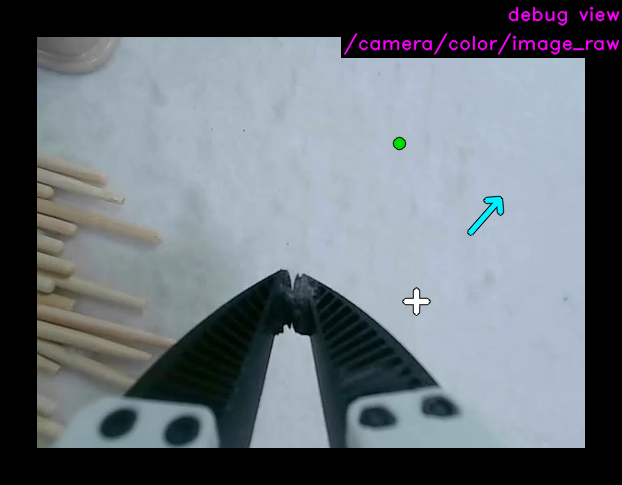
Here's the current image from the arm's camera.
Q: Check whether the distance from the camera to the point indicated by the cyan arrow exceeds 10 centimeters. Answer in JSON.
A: {"result": true}
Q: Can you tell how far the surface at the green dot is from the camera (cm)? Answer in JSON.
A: {"result_cm": 19.7}
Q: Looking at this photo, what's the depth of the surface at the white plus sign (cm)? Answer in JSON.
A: {"result_cm": 17.5}
